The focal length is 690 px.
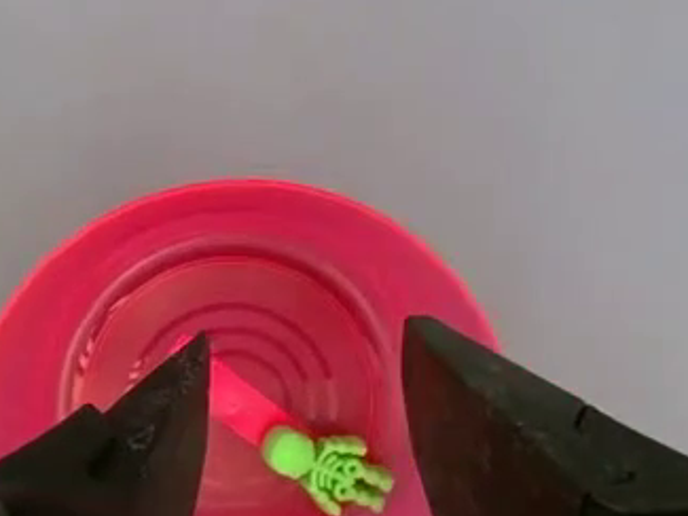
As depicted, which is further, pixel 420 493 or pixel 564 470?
pixel 420 493

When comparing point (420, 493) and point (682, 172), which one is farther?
point (682, 172)

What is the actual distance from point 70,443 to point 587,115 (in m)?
0.180

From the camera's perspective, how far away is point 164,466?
0.225 ft

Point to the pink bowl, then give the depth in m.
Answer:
(34, 377), 0.156 m

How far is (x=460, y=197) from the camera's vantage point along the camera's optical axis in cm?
19.8

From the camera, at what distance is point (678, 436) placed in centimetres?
21.9

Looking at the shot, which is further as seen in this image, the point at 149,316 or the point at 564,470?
the point at 149,316

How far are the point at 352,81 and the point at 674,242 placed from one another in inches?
4.11

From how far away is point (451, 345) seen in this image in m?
0.096

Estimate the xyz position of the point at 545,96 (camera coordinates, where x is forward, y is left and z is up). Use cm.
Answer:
(20.2, -5.5, 4.6)

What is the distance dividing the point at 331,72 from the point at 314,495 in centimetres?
11.2

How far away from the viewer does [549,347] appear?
0.208 meters

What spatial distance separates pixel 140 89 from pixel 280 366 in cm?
8.3

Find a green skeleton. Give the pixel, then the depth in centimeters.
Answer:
(327,466), 17.8 centimeters

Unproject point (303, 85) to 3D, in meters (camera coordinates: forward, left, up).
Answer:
(0.186, 0.011, 0.047)

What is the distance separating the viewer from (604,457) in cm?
6.8

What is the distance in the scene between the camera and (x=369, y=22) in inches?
7.43

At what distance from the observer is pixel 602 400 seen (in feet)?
0.697
